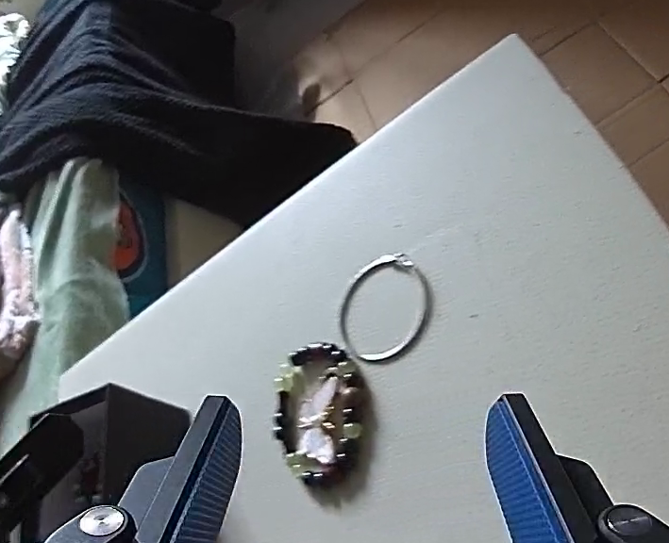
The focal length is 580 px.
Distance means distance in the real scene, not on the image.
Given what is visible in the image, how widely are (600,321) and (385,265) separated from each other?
11.3 centimetres

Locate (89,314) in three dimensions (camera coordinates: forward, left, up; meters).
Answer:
(0.548, 0.247, -0.044)

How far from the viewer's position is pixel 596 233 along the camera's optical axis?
0.708 ft

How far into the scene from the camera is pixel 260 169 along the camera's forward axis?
89.2 cm

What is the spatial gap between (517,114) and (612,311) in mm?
113

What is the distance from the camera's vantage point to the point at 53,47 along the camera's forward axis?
101.2cm

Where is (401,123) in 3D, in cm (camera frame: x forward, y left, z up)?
(31.6, -3.7, 8.3)

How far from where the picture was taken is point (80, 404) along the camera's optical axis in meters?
0.32

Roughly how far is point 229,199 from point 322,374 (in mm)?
628

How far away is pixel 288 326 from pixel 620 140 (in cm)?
59.6

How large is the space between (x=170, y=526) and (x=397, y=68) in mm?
1065

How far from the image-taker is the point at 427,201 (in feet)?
0.92

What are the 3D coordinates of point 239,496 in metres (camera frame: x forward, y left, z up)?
(0.282, 0.050, -0.116)

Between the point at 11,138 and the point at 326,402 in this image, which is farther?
the point at 11,138

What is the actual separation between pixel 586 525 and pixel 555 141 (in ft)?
0.68

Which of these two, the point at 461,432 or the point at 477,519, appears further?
the point at 461,432

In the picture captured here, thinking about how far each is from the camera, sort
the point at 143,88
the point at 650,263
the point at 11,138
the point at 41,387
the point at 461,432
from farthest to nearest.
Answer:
the point at 143,88, the point at 11,138, the point at 41,387, the point at 461,432, the point at 650,263

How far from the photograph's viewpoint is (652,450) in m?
0.17

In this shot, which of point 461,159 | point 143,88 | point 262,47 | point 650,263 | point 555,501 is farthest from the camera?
point 262,47

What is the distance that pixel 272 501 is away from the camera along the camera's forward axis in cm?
26.8

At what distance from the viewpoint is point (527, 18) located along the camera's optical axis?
2.920ft

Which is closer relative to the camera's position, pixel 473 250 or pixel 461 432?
pixel 461 432

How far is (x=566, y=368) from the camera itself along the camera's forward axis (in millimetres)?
204
